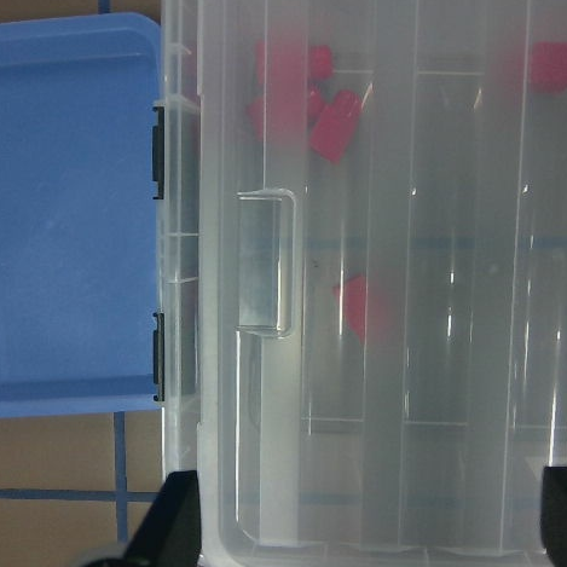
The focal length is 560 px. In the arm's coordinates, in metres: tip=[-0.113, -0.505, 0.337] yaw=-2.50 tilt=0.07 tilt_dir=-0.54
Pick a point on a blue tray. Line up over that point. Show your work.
Blue tray: pixel (42, 218)
Spot straight below the gripper: (350, 324)
Offset right in the picture ≈ -0.270 m
Offset up in the picture ≈ 0.101 m
Picture right, in the arm's axes = (cos(yaw), sin(yaw)) = (cos(-2.50), sin(-2.50)) = (-0.801, -0.598)
Picture up, in the arm's axes = (-sin(yaw), cos(yaw)) = (0.598, -0.801)
Move = offset right × picture right + offset up × picture up = -0.270 × (-0.801, -0.598) + 0.101 × (0.598, -0.801) = (0.277, 0.081) m
Goal = tip + move = (-0.113, -0.505) + (0.277, 0.081) = (0.164, -0.424) m
Length of the move = √(0.277² + 0.081²) = 0.289 m
Lined up before the move (within 0.02 m)? 0.289 ≥ 0.02, so no
